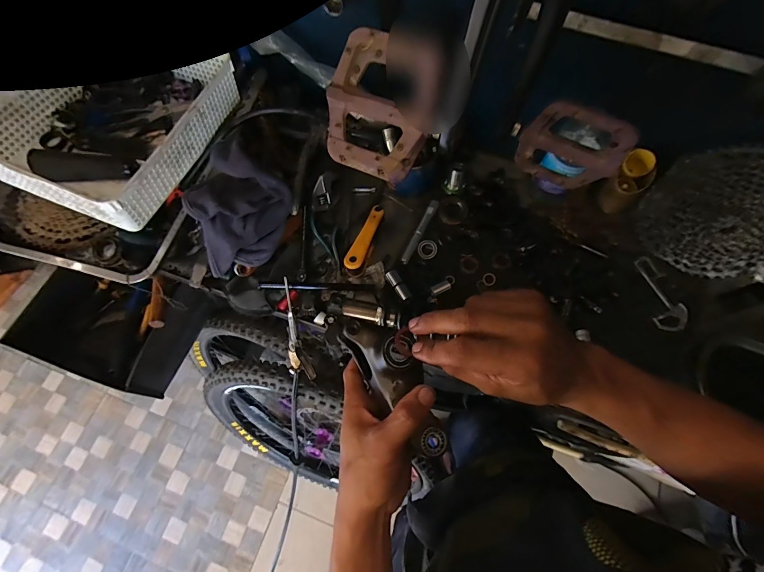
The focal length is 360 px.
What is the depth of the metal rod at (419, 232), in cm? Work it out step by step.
Opposite edges: (436, 200), (403, 263)
True span across the line of sight ≈ 12.4 cm
Span in the image = √((436 - 403)² + (263 - 200)²) = 71 px
Distance from the camera = focal length · true span / span in the image = 360 · 12.4 / 71 = 62.9 cm
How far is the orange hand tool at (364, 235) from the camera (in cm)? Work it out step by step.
Opposite edges: (383, 209), (348, 271)
True span across the line of sight ≈ 11.8 cm
Span in the image = √((383 - 348)² + (271 - 209)²) = 71 px
Distance from the camera = focal length · true span / span in the image = 360 · 11.8 / 71 = 59.8 cm
